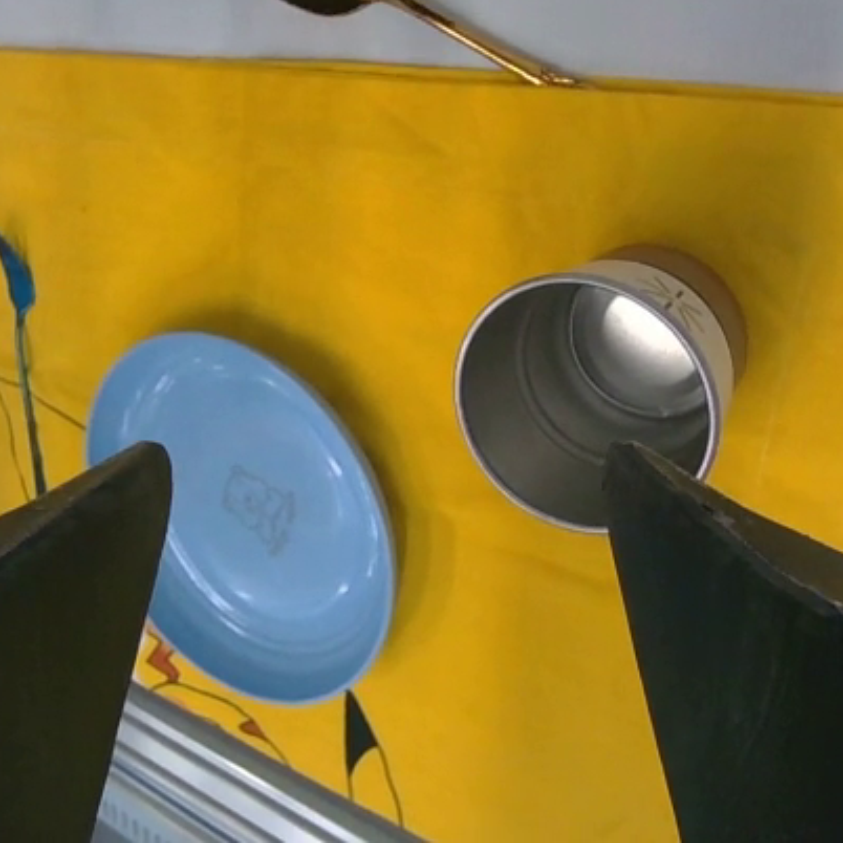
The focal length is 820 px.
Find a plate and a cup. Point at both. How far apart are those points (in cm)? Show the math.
Plate: pixel (238, 539), depth ~ 44.0 cm
Cup: pixel (594, 393), depth ~ 31.0 cm
Difference in the image plane ~ 18.2 cm
Depth difference = 44.0 - 31.0 = 13.0 cm
Straight-line distance = sqrt(difference in the image plane**2 + depth difference**2) = sqrt(18.2**2 + 13.0**2) = 22.4 cm
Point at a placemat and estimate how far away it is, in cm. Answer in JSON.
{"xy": [363, 193], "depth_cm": 34.4}
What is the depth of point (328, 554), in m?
0.407
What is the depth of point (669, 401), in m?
0.300
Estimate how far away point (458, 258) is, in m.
0.329
